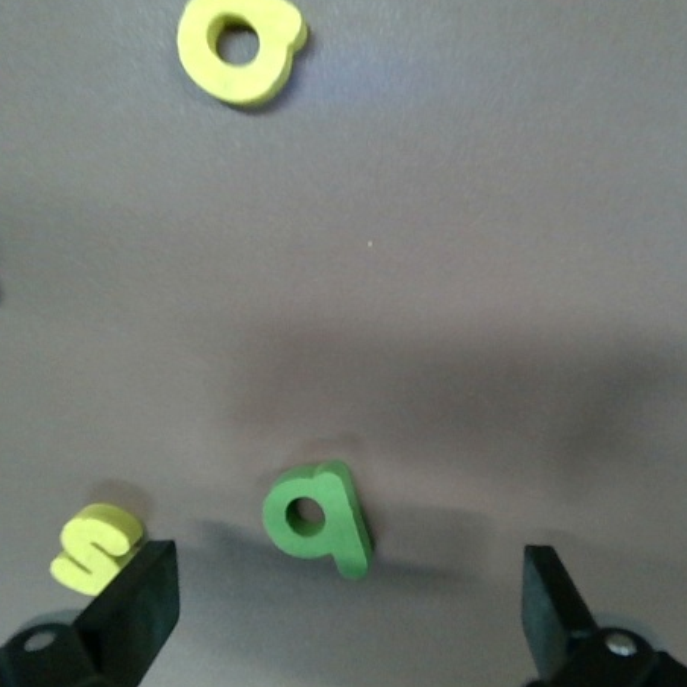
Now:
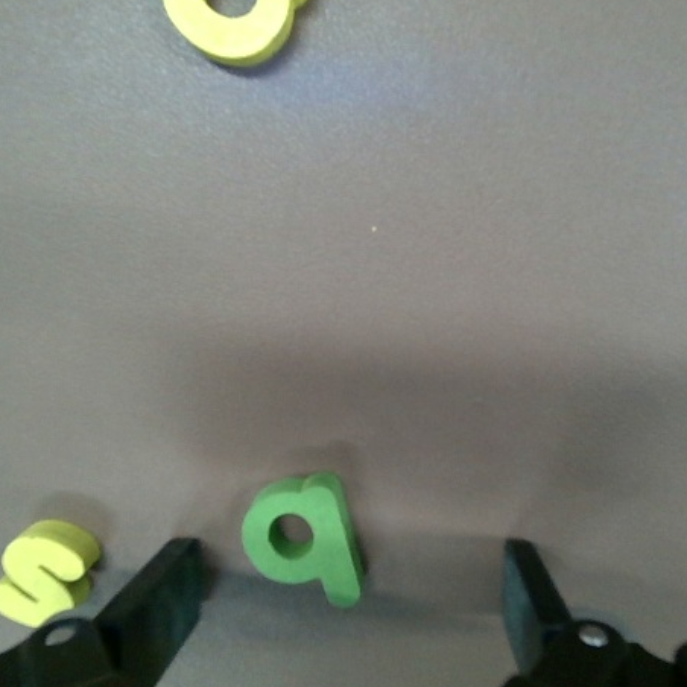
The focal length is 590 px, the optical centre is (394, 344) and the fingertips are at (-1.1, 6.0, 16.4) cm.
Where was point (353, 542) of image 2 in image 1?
[361, 522]
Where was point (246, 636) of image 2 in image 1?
[270, 603]
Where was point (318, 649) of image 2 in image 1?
[334, 615]
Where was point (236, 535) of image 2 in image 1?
[258, 516]
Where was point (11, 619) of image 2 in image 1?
[70, 588]
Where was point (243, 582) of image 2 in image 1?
[267, 557]
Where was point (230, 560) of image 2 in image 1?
[254, 537]
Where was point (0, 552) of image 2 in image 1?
[59, 531]
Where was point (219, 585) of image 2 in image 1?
[246, 560]
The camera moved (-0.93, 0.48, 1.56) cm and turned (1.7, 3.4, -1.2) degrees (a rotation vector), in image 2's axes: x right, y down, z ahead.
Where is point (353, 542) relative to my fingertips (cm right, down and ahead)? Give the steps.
In image 1: (361, 522)
Lens distortion: small
With the camera's turn undone = (361, 522) rotated by (-1.7, -3.4, 1.2) degrees = (321, 541)
Disparity in x = 321 - 353 = -32 px
Pixels from centre = 321 - 394 = -73 px
Depth = (focal length · move right - pixels from centre · move ahead) / disparity = (590 · (-0.93) - (-73) · 1.56) / (-32) = (-548.7 - (-113.88)) / (-32) = -434.82 / (-32) = 13.6 cm
Right of the camera = (x - centre x) · depth / focal length = (353 - 394) · 13.6 / 590 = -0.9 cm
Down from the camera = (y - centre y) · depth / focal length = (542 - 344) · 13.6 / 590 = 4.6 cm
Offset = (right, down, depth) - fingertips = (-0.9, 4.6, 13.6) - (-1.1, 6.0, 16.4) = (0.2, -1.4, -2.8) cm
Is that point where the fingertips would close? maybe
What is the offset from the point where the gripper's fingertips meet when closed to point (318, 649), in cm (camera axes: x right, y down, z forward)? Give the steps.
In image 1: (334, 615)
Lens distortion: small
With the camera's turn undone = (334, 615) rotated by (-1.7, -3.4, 1.2) degrees = (291, 637)
Disparity in x = 291 - 318 = -27 px
Pixels from centre = 291 - 394 = -103 px
Depth = (focal length · move right - pixels from centre · move ahead) / disparity = (590 · (-0.93) - (-103) · 1.56) / (-27) = (-548.7 - (-160.68)) / (-27) = -388.02 / (-27) = 14.4 cm
Right of the camera = (x - centre x) · depth / focal length = (318 - 394) · 14.4 / 590 = -1.9 cm
Down from the camera = (y - centre y) · depth / focal length = (649 - 344) · 14.4 / 590 = 7.4 cm
Offset = (right, down, depth) - fingertips = (-1.9, 7.4, 14.4) - (-1.1, 6.0, 16.4) = (-0.8, 1.4, -2.0) cm
Is that point where the fingertips would close? maybe
